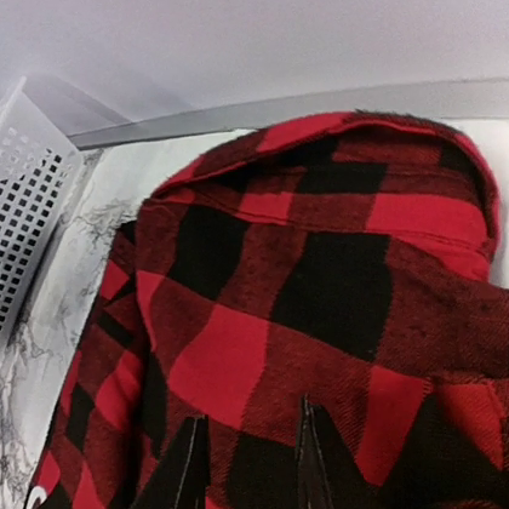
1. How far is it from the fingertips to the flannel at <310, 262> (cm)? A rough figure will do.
roughly 6 cm
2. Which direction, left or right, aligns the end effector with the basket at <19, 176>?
left
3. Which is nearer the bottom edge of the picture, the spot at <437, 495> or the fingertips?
The spot at <437, 495>.
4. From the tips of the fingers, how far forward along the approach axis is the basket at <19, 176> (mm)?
272 mm.
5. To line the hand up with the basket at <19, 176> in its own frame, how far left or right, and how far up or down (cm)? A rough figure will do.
20 cm left / 3 cm down.
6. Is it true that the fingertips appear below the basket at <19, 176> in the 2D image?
Yes.
